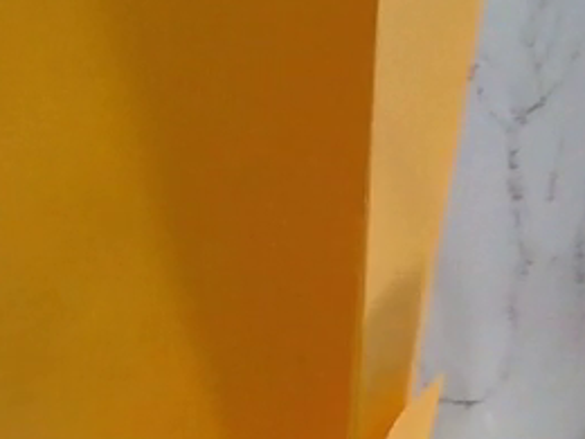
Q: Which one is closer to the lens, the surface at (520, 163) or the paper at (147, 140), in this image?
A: the paper at (147, 140)
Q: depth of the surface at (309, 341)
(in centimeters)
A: approximately 14.5 centimeters
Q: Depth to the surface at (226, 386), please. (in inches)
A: approximately 5.4 inches
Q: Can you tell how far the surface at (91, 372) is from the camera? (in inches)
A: approximately 4.7 inches
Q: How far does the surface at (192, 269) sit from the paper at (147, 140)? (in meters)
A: approximately 0.020 meters
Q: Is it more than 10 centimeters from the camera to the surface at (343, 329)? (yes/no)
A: yes
